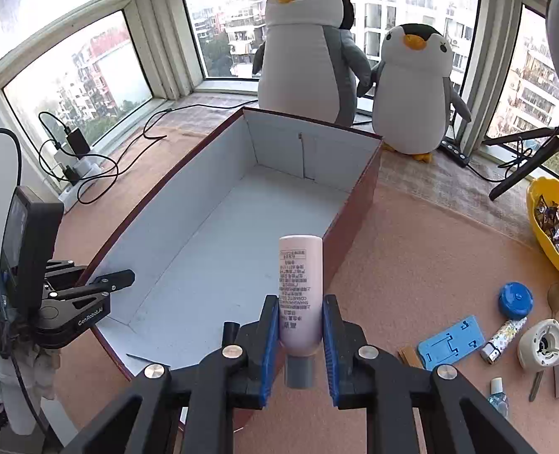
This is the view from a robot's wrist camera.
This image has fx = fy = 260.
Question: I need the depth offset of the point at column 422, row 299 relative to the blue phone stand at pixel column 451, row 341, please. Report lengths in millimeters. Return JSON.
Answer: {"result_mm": 39}

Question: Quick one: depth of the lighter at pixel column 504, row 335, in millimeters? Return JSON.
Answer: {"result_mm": 184}

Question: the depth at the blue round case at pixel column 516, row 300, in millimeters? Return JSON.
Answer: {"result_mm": 194}

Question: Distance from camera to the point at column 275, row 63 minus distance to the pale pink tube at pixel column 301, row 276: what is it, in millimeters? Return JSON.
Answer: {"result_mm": 255}

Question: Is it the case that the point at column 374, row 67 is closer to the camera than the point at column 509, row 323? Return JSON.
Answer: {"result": false}

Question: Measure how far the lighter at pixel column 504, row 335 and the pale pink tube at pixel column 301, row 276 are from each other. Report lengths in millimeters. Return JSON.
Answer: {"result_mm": 269}

